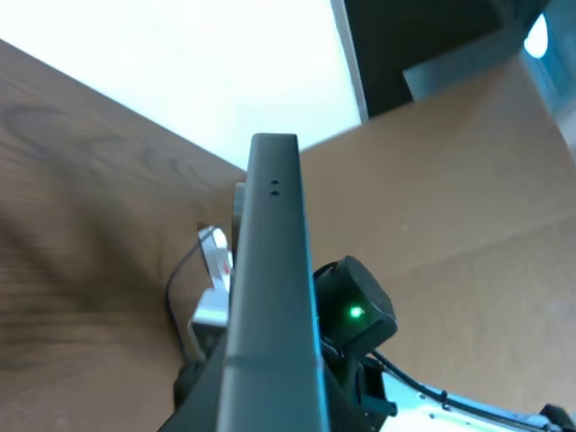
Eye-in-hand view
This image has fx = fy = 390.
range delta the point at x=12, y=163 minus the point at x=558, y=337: -0.500 m
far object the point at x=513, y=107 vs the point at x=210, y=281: the point at x=513, y=107
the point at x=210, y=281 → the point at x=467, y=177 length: 0.683 m
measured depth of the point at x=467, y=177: 0.979 m
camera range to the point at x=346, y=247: 1.042 m
